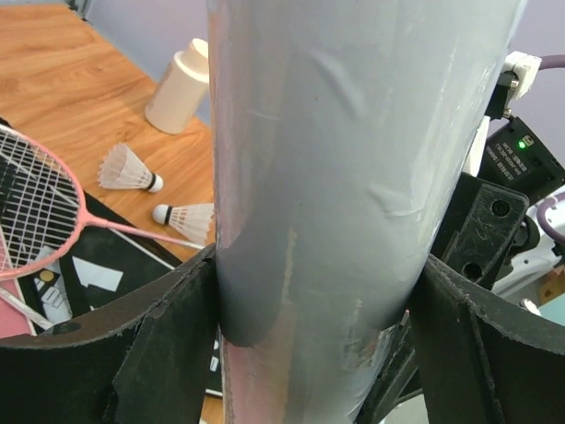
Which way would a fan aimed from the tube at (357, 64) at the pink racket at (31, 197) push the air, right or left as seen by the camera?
Left
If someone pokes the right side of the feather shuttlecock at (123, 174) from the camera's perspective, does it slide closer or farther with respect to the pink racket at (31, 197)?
Closer
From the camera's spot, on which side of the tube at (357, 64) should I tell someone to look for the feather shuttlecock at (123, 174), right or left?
Left
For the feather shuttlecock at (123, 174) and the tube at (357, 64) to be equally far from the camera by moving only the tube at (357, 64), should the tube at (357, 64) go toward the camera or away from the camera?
Away from the camera
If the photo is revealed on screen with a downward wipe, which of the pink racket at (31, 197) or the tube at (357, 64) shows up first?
The tube
